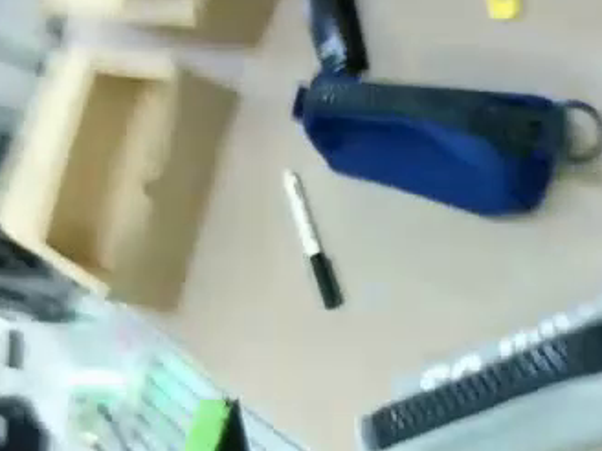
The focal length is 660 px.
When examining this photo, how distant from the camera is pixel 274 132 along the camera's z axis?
2.125ft

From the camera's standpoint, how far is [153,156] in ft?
2.140

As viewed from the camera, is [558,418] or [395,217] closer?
[558,418]

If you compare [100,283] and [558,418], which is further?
[100,283]

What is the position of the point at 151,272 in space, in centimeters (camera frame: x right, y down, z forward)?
(-15.1, 4.6, 66.4)

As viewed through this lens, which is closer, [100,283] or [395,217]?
[395,217]

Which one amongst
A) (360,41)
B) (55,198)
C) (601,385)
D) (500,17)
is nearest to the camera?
(601,385)

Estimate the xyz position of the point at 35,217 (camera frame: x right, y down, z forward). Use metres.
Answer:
(-0.332, -0.011, 0.795)

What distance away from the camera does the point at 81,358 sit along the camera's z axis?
37.02 inches

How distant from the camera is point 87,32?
1.014 meters

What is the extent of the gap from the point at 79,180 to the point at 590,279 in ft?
1.970

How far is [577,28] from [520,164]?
13.8 centimetres

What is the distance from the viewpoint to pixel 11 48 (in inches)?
91.85

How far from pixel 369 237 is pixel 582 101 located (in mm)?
201

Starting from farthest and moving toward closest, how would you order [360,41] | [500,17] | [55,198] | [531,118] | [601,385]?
[55,198] > [360,41] > [500,17] > [531,118] > [601,385]

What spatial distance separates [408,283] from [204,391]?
435mm

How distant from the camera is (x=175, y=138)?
656mm

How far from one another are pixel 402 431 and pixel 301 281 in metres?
0.219

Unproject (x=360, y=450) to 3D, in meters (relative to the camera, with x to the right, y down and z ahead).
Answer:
(0.044, 0.177, 0.507)

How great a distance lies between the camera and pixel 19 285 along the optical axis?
7.935 feet

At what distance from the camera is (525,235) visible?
1.464 ft

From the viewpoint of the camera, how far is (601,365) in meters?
0.307

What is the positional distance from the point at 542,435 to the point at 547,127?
0.186 metres
